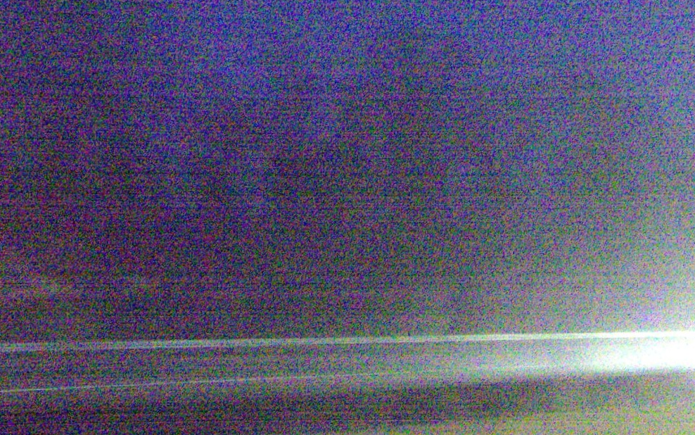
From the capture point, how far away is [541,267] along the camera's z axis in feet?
158

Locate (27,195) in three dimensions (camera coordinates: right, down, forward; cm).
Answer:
(-1426, -86, 3251)

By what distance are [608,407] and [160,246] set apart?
3495cm

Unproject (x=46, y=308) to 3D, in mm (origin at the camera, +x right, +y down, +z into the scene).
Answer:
(-13514, 4018, 32147)

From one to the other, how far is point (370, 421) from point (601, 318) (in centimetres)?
4847

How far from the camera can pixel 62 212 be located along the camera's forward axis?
111 ft

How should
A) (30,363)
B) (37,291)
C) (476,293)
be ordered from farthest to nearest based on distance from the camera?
(476,293) > (37,291) > (30,363)

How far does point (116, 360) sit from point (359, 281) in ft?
55.6

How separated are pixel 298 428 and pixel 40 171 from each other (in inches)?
1297

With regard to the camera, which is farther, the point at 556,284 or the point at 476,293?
the point at 556,284

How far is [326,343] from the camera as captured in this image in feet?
110

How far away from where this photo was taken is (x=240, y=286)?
122ft

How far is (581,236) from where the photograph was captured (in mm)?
55214

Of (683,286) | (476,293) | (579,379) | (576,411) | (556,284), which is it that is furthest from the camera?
(683,286)

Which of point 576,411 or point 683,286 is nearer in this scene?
point 576,411

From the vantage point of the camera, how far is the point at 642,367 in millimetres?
5726

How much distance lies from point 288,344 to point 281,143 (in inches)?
1050

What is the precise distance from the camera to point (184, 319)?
34.0 metres

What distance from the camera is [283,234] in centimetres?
5502

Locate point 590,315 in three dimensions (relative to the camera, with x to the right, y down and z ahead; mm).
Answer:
(17077, 6564, 47072)

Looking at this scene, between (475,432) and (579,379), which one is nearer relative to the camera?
(475,432)

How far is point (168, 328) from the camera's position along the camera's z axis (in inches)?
1312

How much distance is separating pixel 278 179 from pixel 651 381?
47610mm
